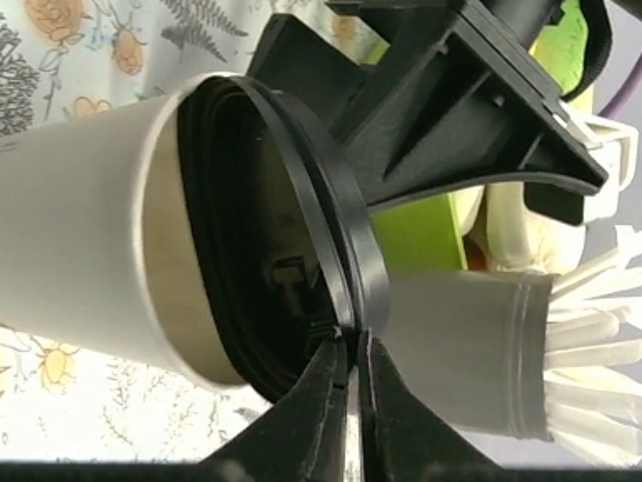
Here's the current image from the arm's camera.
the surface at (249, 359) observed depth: 0.160 metres
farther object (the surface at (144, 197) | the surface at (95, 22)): the surface at (95, 22)
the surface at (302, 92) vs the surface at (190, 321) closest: the surface at (190, 321)
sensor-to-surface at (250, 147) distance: 0.157 metres
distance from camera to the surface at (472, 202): 0.493 metres
